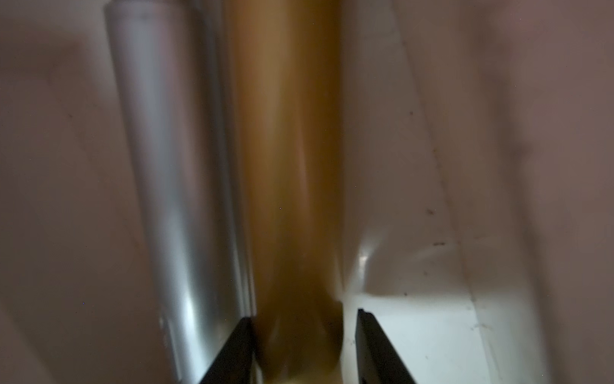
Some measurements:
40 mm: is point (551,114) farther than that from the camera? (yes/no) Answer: Yes.
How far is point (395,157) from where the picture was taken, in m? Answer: 0.094 m.
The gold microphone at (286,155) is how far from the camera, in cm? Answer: 7.2 cm.
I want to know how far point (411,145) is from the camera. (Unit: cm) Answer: 9.1 cm.
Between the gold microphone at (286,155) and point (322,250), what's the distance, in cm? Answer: 3.0 cm.
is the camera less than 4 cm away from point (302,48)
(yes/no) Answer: No.
